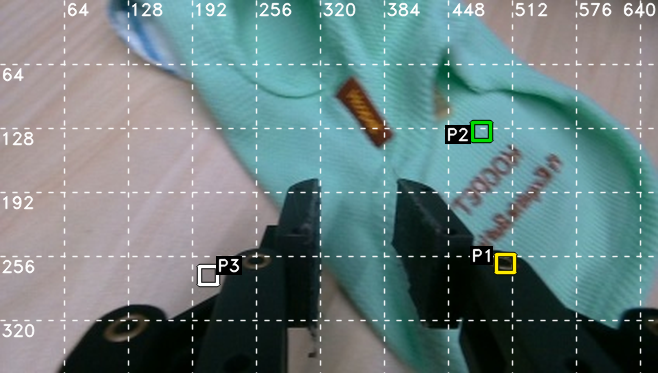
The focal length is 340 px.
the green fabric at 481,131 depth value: 15.5 centimeters
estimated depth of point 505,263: 7.2 centimeters
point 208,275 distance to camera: 12.7 centimeters
